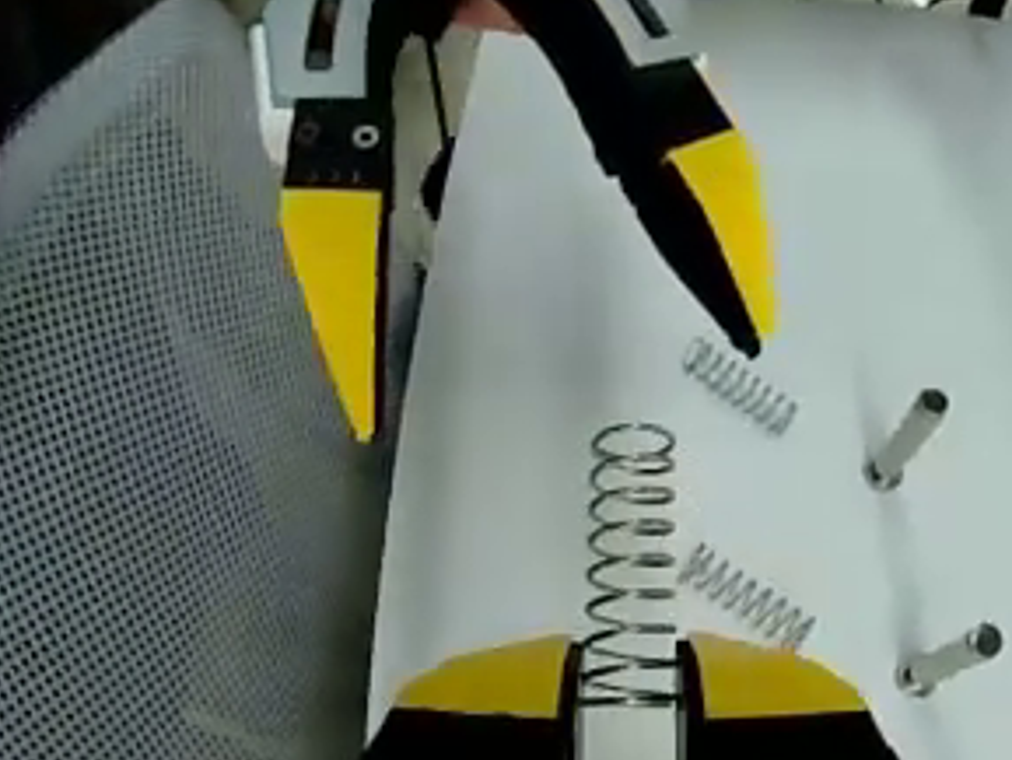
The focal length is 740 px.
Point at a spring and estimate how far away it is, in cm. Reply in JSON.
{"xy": [744, 383], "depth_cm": 31.1}
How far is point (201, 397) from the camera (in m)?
0.24
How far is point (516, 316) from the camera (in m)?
0.34
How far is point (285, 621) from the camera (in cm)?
25.4
